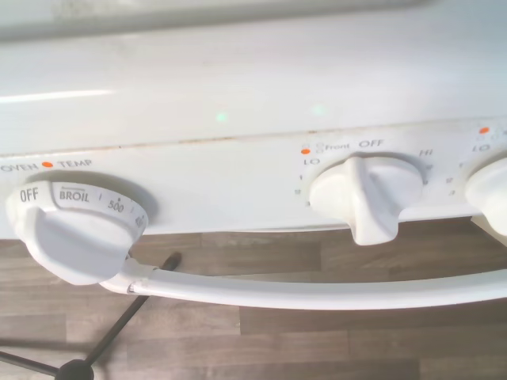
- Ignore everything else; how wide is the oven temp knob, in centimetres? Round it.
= 4
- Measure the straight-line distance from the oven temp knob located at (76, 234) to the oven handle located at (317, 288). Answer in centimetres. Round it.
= 16
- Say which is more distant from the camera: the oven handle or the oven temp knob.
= oven handle
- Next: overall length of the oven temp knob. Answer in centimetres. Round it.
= 6
